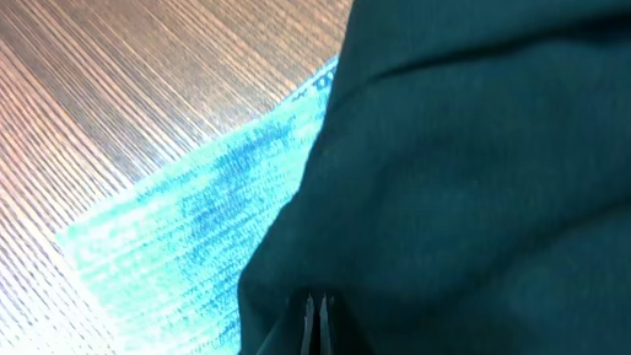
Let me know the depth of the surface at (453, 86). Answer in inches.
5.3 in
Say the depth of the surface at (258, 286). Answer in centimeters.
12.8 cm
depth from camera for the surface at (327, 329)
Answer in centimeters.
7.3 cm
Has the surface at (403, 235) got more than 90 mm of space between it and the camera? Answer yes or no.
yes
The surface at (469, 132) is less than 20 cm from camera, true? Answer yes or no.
yes
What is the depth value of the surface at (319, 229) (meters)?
0.130 m
